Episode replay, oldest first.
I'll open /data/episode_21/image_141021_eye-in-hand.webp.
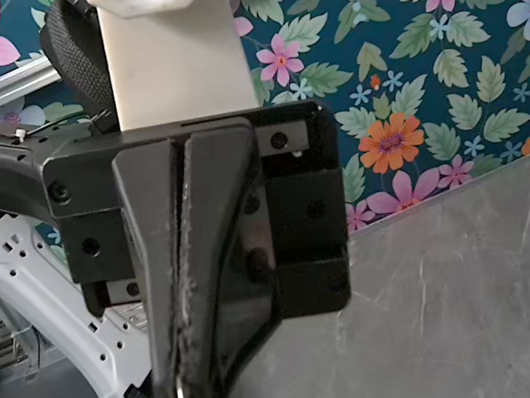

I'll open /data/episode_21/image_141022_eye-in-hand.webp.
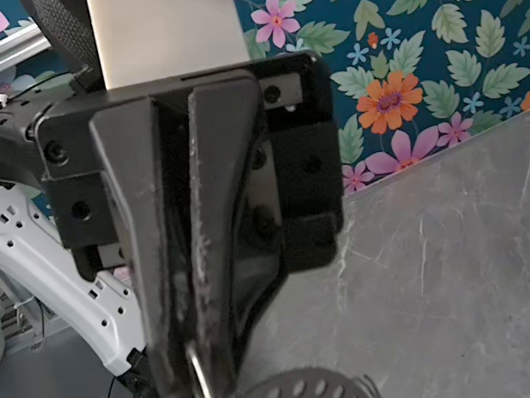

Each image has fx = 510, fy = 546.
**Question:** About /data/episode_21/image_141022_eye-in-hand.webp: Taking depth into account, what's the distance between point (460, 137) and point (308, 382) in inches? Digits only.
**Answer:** 32.5

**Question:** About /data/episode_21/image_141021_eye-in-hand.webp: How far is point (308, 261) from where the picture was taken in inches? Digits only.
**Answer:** 7.2

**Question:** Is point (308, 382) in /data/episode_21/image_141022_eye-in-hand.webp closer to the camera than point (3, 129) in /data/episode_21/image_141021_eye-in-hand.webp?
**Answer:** Yes

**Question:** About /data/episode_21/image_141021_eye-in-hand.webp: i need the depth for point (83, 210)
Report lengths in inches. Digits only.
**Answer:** 6.7

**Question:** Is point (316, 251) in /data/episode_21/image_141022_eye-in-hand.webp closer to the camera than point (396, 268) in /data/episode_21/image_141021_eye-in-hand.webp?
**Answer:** Yes

